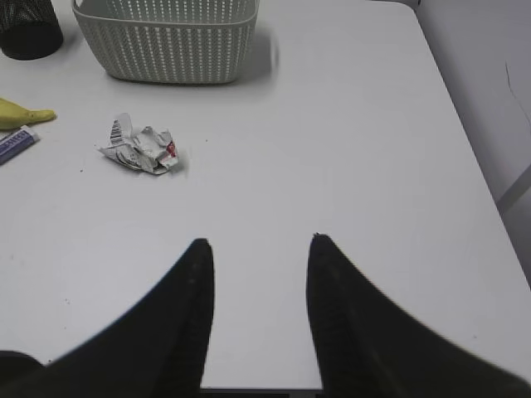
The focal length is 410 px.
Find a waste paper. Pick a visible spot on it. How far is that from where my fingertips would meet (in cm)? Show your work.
Where the fingertips would meet: pixel (263, 268), depth ~ 12.1 cm
Waste paper: pixel (138, 148), depth ~ 41.4 cm
Forward = object depth - fingertip depth = 41.4 - 12.1 = 29.3 cm
Right of the fingertips ~ -12.9 cm
Down from the fingertips ~ -6.2 cm
Total distance = sqrt(forward**2 + right**2 + down**2) = sqrt(29.3**2 + (-12.9)**2 + (-6.2)**2) = 32.6 cm
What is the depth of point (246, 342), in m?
0.323
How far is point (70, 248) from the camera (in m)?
0.363
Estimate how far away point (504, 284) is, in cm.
36.8
